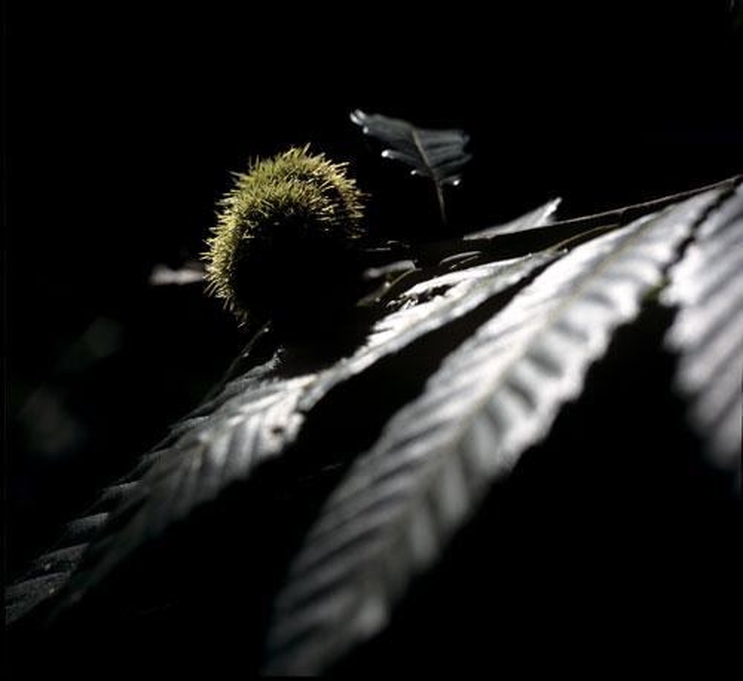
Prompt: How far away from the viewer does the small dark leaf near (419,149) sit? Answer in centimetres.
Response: 24 centimetres

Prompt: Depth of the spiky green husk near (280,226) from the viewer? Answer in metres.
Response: 0.19 metres

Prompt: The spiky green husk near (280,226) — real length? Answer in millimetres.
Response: 56 millimetres

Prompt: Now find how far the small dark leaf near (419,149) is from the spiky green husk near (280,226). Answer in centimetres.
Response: 8 centimetres

